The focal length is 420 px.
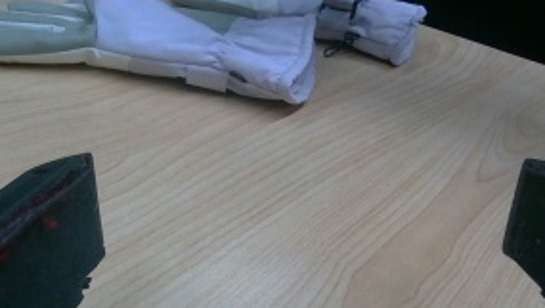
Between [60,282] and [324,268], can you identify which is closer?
[60,282]

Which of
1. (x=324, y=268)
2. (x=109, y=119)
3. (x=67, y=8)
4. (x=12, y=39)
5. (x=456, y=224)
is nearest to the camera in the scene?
(x=324, y=268)

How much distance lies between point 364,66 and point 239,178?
7.39 inches

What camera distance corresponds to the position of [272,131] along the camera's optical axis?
0.819ft

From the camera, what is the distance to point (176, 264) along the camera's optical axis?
159 millimetres

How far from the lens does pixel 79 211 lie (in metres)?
0.075

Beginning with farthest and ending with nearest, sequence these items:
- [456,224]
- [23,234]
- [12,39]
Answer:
[12,39] > [456,224] > [23,234]

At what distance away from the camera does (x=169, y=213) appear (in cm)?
18.2

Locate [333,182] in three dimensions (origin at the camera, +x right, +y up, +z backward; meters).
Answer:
(0.031, -0.015, -0.214)

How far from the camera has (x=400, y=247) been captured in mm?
181

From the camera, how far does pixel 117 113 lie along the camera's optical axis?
9.65 inches

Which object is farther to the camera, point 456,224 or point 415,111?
point 415,111

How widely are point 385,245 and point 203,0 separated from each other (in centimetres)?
29.6

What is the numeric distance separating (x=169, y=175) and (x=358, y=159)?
0.104 m

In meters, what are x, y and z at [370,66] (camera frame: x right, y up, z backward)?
(0.081, 0.073, -0.349)

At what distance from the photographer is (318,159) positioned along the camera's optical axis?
0.230 m

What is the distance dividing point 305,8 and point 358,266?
0.861 ft

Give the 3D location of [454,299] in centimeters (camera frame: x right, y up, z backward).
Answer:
(7.0, -5.6, -16.1)

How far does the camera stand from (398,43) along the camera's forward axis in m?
0.339

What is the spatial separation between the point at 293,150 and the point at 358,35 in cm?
16.2

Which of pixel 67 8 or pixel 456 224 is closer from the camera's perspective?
pixel 456 224

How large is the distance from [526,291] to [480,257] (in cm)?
2.1

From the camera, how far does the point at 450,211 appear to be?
20.5 centimetres
